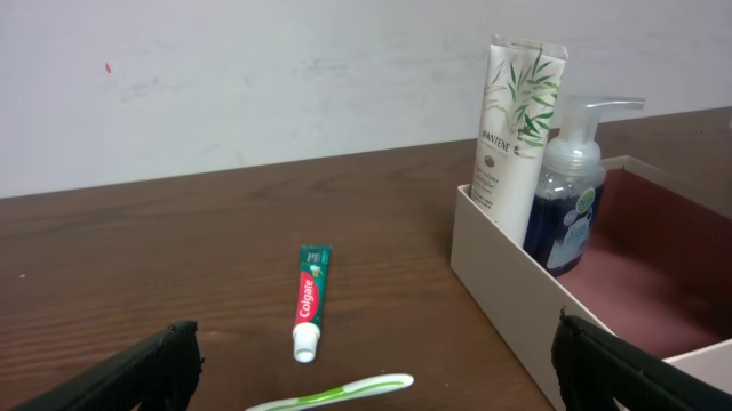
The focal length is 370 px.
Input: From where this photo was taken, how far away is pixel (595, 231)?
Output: Looks like 0.404m.
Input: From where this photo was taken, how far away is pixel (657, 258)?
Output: Looks like 0.350m.
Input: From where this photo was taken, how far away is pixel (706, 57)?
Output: Looks like 0.682m.
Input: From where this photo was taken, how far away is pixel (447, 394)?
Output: Looks like 0.259m.
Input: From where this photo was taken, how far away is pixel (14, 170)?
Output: Looks like 0.527m.
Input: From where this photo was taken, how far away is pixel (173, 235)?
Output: Looks like 0.439m.
